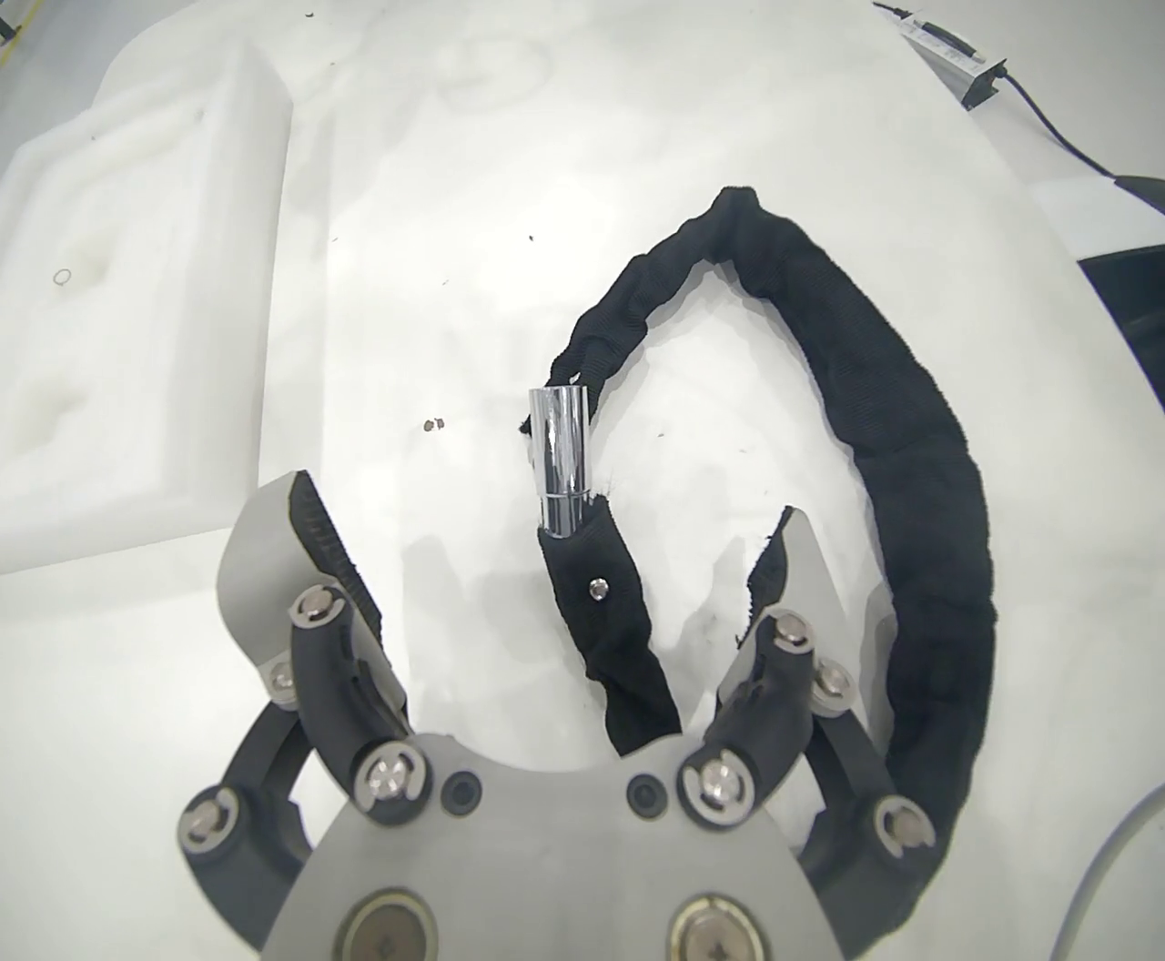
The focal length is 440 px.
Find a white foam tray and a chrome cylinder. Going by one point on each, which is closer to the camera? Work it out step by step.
White foam tray: pixel (136, 272), depth ≈ 20.2 cm
Chrome cylinder: pixel (563, 460), depth ≈ 13.8 cm
Compare the depths: 13.8 < 20.2
Closer: chrome cylinder
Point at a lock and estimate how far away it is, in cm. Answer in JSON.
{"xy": [912, 438], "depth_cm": 13.4}
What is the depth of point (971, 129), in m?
0.19
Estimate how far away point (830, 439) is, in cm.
16.1
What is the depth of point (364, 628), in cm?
8.6
